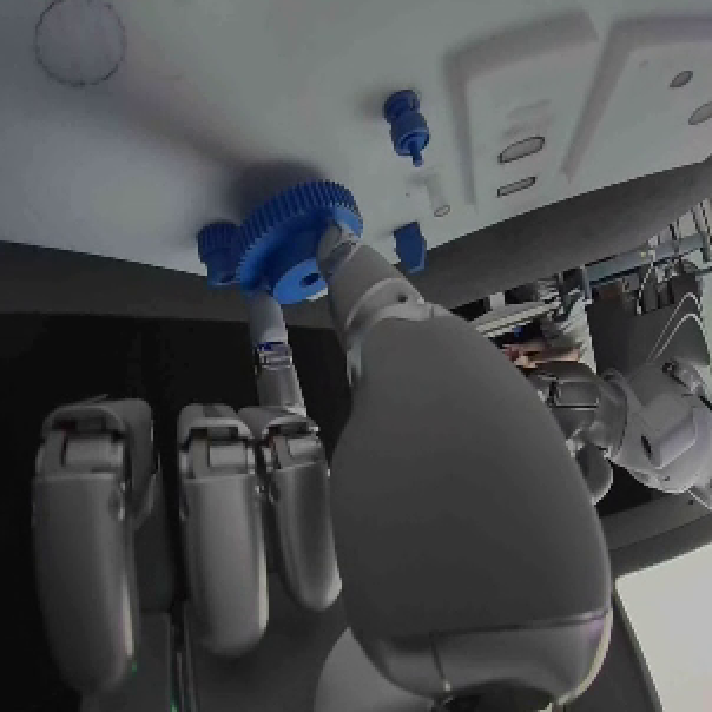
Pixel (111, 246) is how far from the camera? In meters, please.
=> It's 0.123 meters away.
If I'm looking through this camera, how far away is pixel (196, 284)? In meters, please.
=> Around 0.215 meters.
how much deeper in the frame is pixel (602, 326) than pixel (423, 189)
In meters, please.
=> 0.969 meters behind.
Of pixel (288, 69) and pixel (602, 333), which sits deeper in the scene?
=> My answer is pixel (602, 333).
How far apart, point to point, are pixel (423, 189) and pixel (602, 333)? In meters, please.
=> Around 1.408 meters, point to point.
